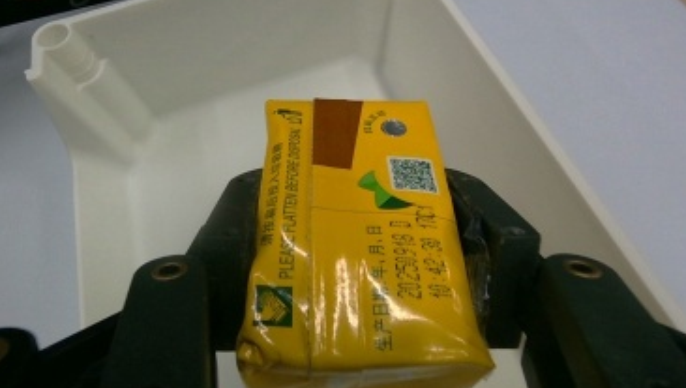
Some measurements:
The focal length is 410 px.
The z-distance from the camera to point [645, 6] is 11.3 inches.
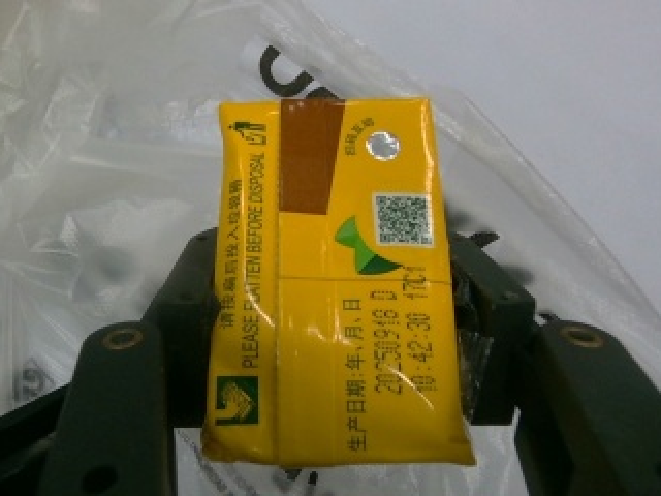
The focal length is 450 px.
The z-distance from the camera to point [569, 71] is 8.6 inches.
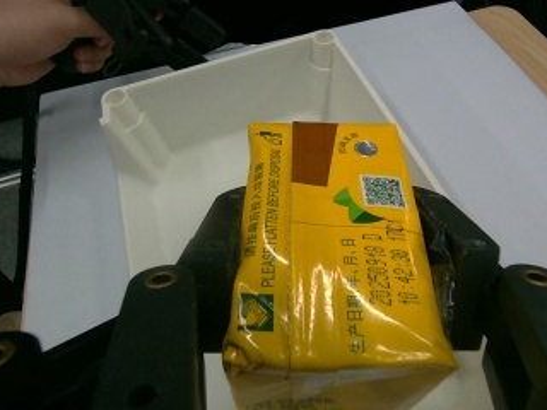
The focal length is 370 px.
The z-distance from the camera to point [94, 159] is 14.6 inches.
